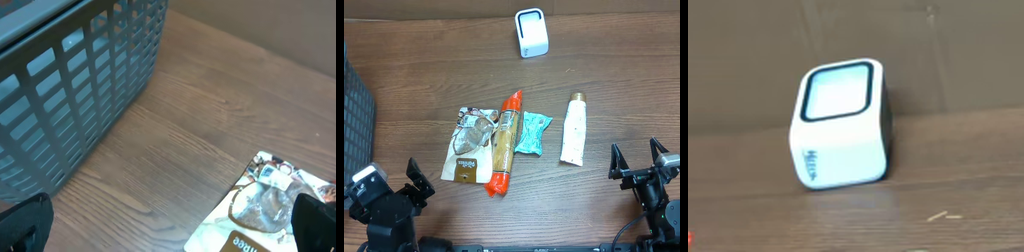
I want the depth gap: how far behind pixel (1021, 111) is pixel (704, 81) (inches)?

6.9 inches

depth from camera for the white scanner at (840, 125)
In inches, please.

21.0 inches

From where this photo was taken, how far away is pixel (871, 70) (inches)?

23.0 inches

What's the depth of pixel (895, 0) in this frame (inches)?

24.5 inches

